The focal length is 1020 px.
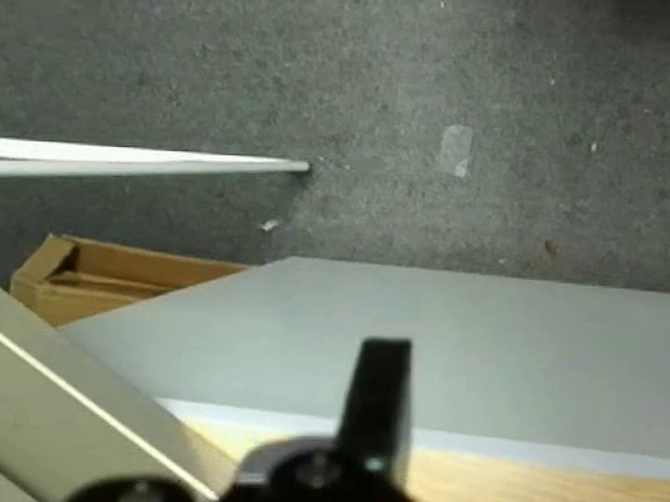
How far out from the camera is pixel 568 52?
1.508 metres

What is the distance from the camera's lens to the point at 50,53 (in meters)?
1.784

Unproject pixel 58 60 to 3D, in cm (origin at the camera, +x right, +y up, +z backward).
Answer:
(-44.9, 31.4, -178.1)

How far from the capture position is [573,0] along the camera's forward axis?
1.500 meters

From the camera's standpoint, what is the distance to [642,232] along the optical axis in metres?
1.483

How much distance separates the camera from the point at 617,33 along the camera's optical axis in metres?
1.481

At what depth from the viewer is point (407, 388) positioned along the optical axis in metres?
0.138

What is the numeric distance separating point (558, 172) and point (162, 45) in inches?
26.67

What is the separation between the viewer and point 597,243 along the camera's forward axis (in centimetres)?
150.7

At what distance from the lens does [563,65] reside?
1511mm

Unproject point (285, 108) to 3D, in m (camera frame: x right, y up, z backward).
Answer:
(-0.075, 0.226, -1.663)

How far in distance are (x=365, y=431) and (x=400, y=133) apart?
149.6 centimetres

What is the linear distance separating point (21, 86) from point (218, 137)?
1.180ft

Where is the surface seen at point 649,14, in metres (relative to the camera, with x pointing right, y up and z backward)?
(0.462, 0.348, -1.463)

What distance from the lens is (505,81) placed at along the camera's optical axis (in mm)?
1542

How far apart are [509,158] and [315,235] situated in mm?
339

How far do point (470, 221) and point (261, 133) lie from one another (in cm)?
37.1
